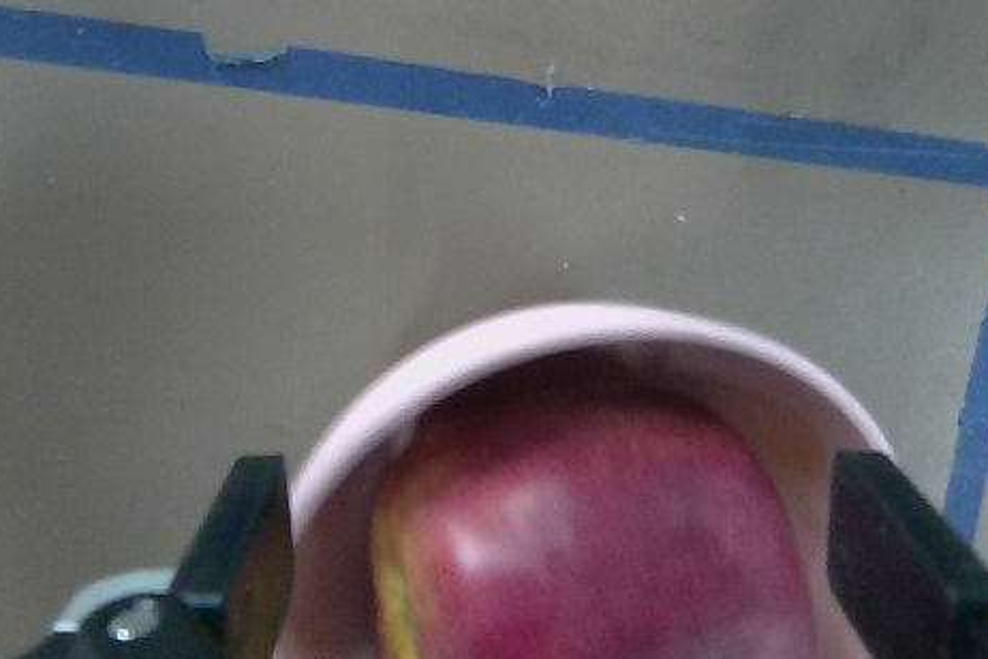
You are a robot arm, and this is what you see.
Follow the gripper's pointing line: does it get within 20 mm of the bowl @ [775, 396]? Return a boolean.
False
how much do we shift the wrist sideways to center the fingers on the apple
5 mm to the right.
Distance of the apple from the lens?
159 mm.
